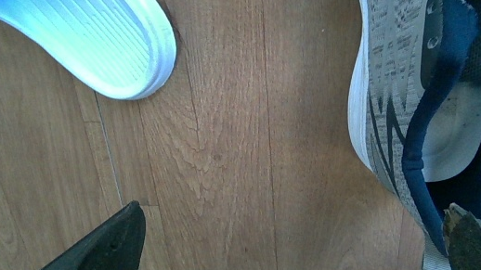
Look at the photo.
Q1. How far do the fingertips need to slide left or right to match up with the sneaker at pixel [398, 48] in millimetres?
A1. 57 mm right.

Q2. please estimate depth for the sneaker at pixel [398, 48]
Measure in millimetres.
A2. 172 mm.

Q3. wrist camera: gripper needs up or down to point at the sneaker at pixel [398, 48]?
A3. Up.

